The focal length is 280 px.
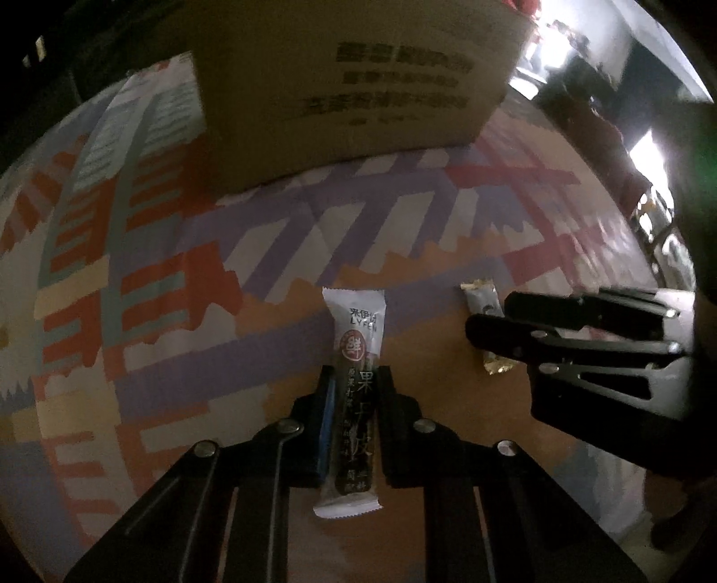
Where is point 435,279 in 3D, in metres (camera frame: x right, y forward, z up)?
(0.048, 0.159, 0.015)

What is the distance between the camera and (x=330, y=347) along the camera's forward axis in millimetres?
135

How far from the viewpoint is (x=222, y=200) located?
157 millimetres

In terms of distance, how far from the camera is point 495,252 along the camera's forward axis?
176mm

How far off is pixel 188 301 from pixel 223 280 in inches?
0.92

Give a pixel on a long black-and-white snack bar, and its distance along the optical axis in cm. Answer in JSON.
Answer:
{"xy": [356, 358], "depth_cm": 11.6}

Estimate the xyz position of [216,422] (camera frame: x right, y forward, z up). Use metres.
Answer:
(-0.067, 0.113, -0.057)

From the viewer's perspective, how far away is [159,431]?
0.343 ft

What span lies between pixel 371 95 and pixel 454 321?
14.4cm

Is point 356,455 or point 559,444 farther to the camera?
point 559,444

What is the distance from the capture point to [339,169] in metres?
0.18

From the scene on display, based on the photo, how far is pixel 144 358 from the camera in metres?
0.12

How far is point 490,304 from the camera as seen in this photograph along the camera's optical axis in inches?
5.83

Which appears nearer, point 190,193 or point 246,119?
point 246,119

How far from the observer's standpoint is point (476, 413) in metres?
0.13

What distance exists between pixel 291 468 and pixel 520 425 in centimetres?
13.9

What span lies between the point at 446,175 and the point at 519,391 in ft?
0.56

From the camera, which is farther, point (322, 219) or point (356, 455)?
point (322, 219)
